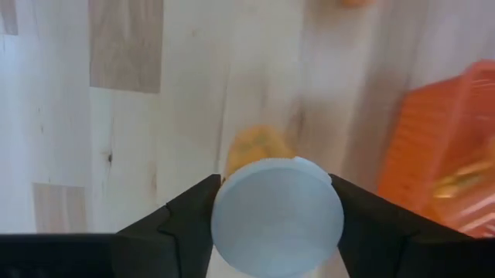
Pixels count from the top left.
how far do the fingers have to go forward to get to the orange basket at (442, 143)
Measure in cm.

Something like 1.3 cm.

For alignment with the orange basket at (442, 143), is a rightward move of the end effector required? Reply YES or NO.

YES

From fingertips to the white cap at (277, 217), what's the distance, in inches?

The white cap at (277, 217) is 1.1 in away.

